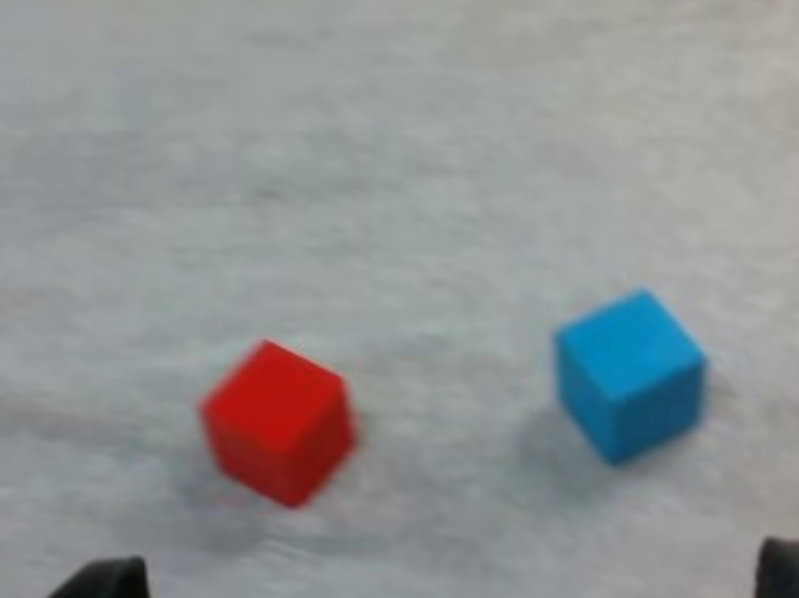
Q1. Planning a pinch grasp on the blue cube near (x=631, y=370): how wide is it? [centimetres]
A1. 5.3 cm.

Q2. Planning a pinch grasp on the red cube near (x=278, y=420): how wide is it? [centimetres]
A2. 5.5 cm.

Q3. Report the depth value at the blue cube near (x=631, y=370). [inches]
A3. 16.6 in.

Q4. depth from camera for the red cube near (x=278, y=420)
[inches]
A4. 16.8 in.

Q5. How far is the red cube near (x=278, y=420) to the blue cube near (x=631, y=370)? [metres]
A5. 0.124 m.

